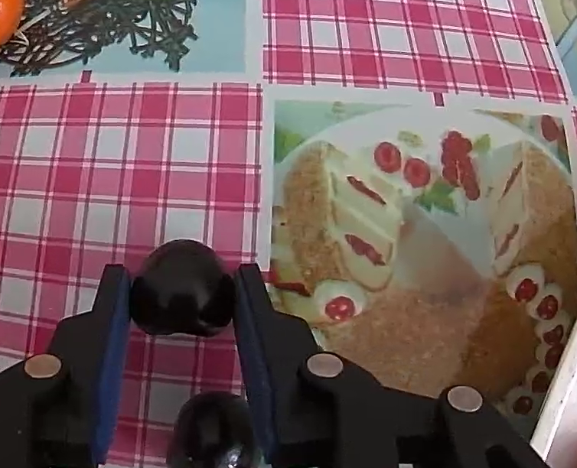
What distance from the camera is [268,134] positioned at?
0.477 feet

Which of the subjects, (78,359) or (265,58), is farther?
(265,58)

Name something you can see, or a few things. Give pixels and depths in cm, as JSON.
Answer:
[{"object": "dark plum", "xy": [179, 294], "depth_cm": 11.2}]

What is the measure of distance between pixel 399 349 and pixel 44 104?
14.2 cm

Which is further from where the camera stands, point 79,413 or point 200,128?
point 200,128

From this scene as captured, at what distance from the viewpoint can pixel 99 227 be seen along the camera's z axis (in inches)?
5.33

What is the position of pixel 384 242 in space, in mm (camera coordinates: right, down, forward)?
(30, 3, 143)

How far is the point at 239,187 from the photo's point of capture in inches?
5.57

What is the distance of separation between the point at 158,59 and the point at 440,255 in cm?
11.3

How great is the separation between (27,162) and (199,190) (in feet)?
0.196

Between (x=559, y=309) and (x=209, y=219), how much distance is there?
125mm

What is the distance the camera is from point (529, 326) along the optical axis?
14.2 centimetres

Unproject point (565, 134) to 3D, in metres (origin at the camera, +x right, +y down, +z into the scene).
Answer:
(0.109, -0.032, 0.156)

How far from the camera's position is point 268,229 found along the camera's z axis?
0.460 feet

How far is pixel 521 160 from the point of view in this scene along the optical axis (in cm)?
15.2

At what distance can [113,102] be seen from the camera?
14.3 centimetres

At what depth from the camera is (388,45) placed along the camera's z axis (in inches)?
6.14
